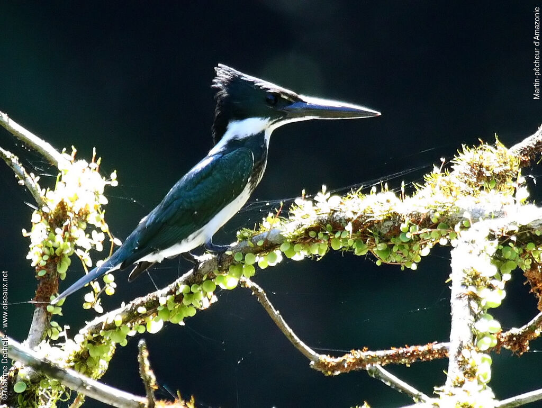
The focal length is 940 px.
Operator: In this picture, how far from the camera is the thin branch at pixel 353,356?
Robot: 650 millimetres
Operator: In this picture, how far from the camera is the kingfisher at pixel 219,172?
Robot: 676 millimetres
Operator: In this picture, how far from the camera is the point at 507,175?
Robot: 612 millimetres
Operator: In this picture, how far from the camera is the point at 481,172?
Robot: 611 millimetres
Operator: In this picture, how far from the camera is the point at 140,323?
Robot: 592 millimetres
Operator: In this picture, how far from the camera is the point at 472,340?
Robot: 456 millimetres
